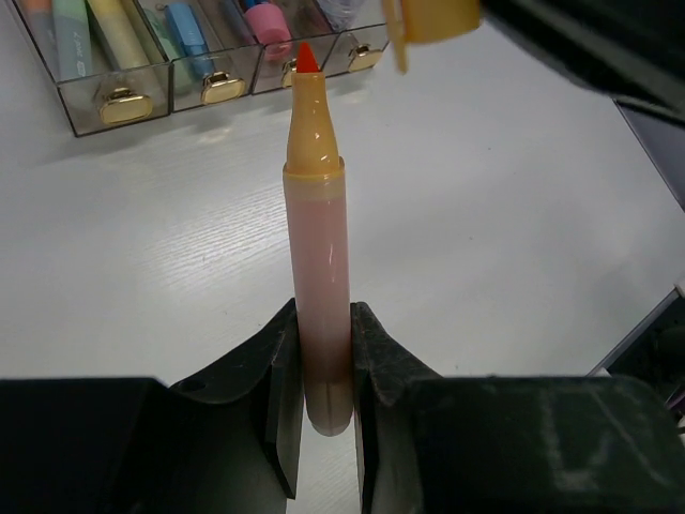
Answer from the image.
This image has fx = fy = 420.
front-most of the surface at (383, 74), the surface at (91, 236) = the surface at (91, 236)
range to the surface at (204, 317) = 13 inches
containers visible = yes
